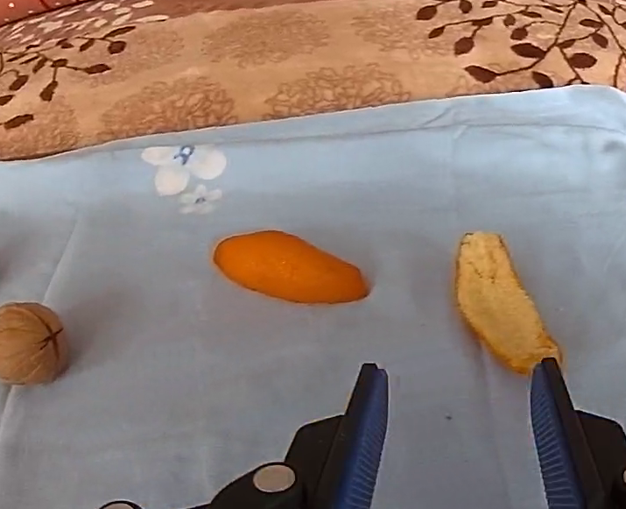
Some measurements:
Range to point <138, 269>?
0.250 m
How much distance separates the camera from point <298, 471>?
0.085 m
Judge whether point <489, 463> lies more than 0.37 m away from the camera. Return a boolean.
False
